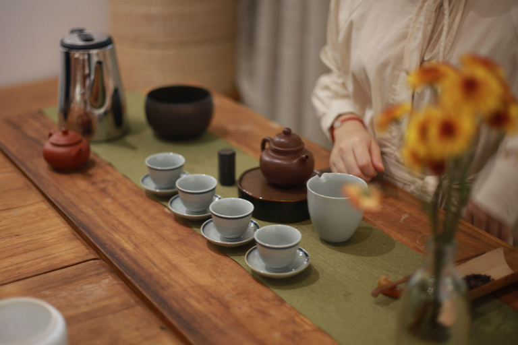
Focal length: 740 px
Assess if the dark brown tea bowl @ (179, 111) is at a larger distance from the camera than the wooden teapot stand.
yes
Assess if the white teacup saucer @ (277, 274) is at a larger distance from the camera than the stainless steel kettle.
no
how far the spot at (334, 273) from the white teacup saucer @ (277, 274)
8.6 cm
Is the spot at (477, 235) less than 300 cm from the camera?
yes
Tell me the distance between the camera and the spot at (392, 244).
112.6 cm
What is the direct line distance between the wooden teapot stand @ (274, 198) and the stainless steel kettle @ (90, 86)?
48.6 cm
